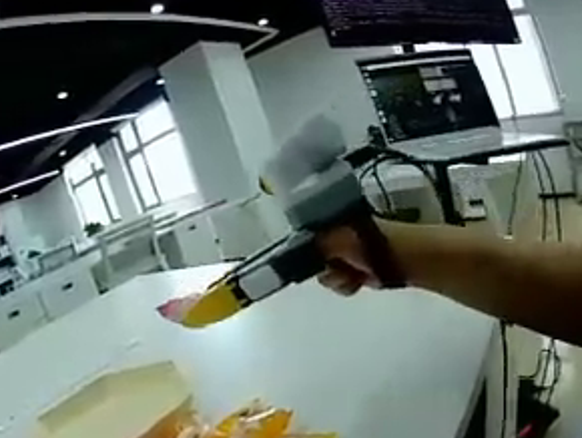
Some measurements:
The distance from the surface at (219, 308) to the surface at (426, 57) is 36 inches.
Between the surface at (103, 47) and the surface at (480, 258), the greater distance from the camera belongs to the surface at (103, 47).
Relative to the camera, the surface at (426, 57) is deeper than the surface at (219, 308) by 26 inches.
Checking the surface at (328, 324) against the surface at (207, 107), the one with less depth is the surface at (328, 324).
The z-distance from the camera to the surface at (91, 322) is 37 inches.
